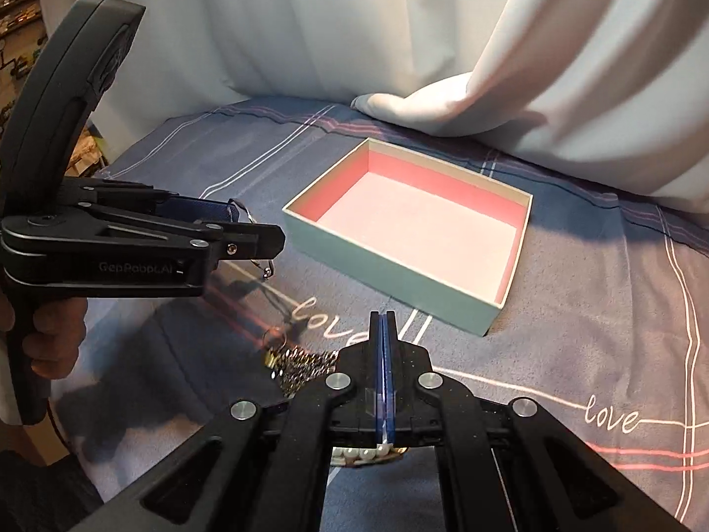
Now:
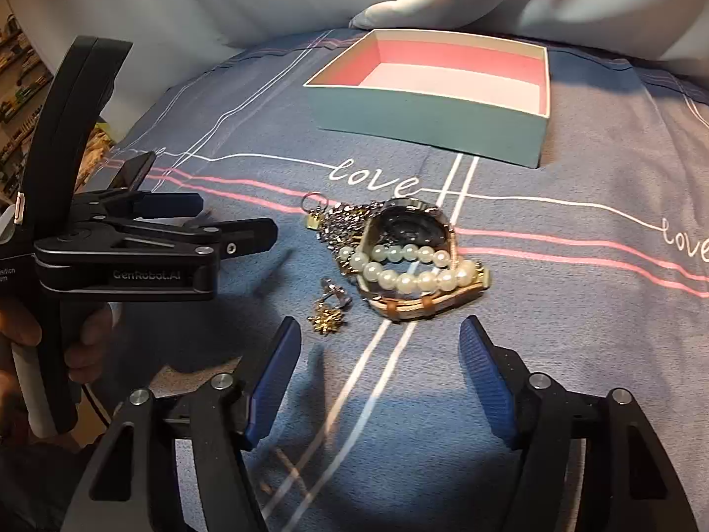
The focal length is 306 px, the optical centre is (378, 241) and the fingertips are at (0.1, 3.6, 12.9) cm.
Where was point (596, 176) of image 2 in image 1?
[535, 357]
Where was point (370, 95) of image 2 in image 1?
[342, 244]
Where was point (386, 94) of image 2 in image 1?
[355, 248]
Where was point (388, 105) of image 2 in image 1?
[356, 257]
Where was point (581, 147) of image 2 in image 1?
[535, 315]
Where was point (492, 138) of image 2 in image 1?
[446, 307]
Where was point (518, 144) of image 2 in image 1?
[470, 318]
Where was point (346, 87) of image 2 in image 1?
[321, 228]
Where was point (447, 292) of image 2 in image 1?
[365, 459]
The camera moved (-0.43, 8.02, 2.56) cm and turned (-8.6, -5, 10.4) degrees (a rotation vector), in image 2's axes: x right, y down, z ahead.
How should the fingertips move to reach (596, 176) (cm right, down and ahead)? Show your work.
In image 1: (535, 357)
Lens distortion: too large to triangulate
Estimated depth ≈ 17.8 cm
Right of the camera ≈ 16.0 cm
Down from the camera ≈ -4.8 cm
From the fingertips = (right, down, depth) − fingertips = (16.0, -4.8, 17.8) − (0.1, 3.6, 12.9) = (15.9, -8.4, 4.9) cm
Between the fingers? no
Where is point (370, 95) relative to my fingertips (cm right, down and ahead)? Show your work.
In image 1: (342, 244)
Lens distortion: too large to triangulate
Estimated depth ≈ 21.4 cm
Right of the camera ≈ -0.6 cm
Down from the camera ≈ -11.2 cm
From the fingertips = (right, down, depth) − fingertips = (-0.6, -11.2, 21.4) − (0.1, 3.6, 12.9) = (-0.7, -14.8, 8.5) cm
Between the fingers? no
